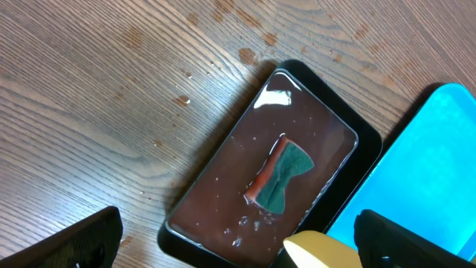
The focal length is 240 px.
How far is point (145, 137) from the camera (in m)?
0.288
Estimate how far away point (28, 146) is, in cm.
26.1
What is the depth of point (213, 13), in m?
0.282
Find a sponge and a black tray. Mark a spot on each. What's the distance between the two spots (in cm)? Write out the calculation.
Sponge: at (288, 163), depth ≈ 30.8 cm
Black tray: at (175, 246), depth ≈ 30.6 cm
Difference across the image ≈ 17.8 cm
Depth difference = 30.8 - 30.6 = 0.2 cm
Straight-line distance = √(difference across the image² + depth difference²) = √(17.8² + 0.2²) = 17.8 cm
